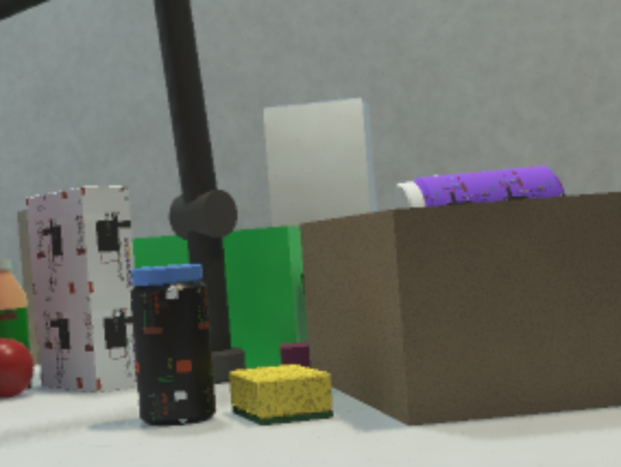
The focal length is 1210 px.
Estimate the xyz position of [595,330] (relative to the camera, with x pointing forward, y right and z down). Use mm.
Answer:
(985, 225, 77)

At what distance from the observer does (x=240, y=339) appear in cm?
144.9

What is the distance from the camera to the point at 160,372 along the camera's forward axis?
1034mm

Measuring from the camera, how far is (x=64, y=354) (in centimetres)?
138.7

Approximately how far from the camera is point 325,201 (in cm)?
284.6

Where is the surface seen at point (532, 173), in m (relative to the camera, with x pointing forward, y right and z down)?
(1.171, 0.208, -0.056)

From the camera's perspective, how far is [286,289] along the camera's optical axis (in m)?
1.44

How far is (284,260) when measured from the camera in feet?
4.72

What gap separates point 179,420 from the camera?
3.390ft

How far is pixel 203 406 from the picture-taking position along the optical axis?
1.04 m

